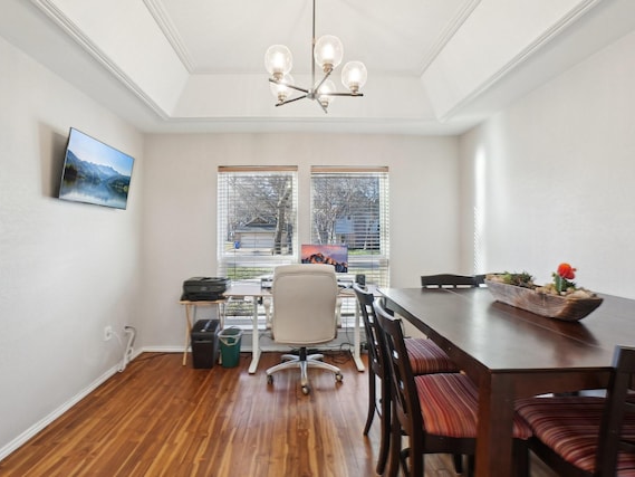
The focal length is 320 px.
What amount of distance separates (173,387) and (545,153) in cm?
351

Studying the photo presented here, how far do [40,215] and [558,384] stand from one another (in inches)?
112

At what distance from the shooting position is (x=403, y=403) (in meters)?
1.34

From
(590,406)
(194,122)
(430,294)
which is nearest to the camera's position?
(590,406)

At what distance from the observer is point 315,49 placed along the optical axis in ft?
5.83

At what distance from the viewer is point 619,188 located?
1.87m

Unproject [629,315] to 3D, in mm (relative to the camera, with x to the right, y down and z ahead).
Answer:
(1410, 348, 1447)

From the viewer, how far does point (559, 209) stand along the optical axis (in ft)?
7.47

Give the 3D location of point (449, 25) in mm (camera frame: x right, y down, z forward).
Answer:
(965, -1563, 2335)

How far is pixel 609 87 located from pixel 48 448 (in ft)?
13.2

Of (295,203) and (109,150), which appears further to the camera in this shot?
(295,203)

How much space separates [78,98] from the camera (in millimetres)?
2444

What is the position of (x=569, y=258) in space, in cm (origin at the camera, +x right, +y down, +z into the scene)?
(173, 14, 219)

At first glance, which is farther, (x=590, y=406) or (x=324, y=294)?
(x=324, y=294)

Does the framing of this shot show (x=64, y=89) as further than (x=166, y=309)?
No

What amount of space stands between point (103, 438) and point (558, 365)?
2.49 meters

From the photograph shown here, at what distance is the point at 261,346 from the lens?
3.50 meters

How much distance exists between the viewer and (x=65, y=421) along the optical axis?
2.19 metres

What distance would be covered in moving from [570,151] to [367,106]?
66.1 inches

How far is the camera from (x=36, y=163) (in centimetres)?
206

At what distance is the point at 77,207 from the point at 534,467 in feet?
11.5

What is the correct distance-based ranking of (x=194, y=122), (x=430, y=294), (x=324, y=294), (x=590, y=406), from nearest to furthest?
(x=590, y=406) → (x=430, y=294) → (x=324, y=294) → (x=194, y=122)

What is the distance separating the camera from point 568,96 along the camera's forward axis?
7.19ft
